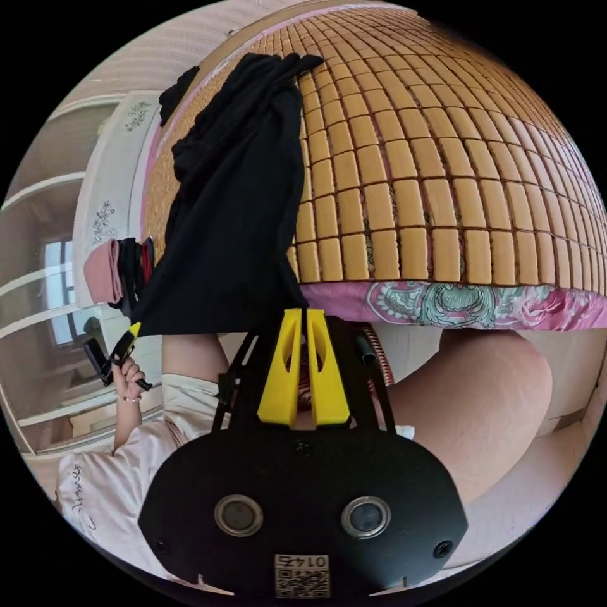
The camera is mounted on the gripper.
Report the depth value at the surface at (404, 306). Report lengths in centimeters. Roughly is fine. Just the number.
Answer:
13
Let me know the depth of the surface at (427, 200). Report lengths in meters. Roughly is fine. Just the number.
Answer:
0.09
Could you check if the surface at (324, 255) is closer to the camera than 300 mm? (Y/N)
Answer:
Y
